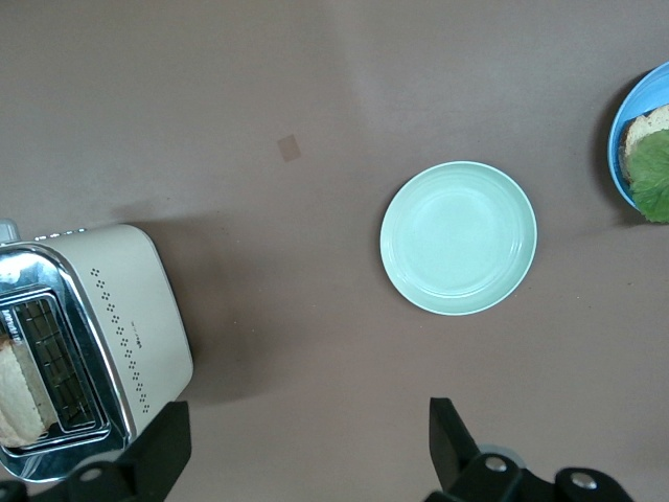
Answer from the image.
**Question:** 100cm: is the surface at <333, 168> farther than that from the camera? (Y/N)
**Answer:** N

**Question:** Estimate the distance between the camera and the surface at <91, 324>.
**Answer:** ~38.9cm

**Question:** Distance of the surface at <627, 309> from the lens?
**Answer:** ~54.9cm

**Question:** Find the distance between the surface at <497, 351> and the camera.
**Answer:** ~56.7cm

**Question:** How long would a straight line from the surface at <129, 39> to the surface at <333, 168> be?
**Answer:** ~30.3cm

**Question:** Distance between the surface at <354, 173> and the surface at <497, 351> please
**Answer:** ~31.8cm

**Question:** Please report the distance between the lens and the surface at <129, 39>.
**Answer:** ~50.4cm

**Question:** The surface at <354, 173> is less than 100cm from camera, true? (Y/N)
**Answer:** Y

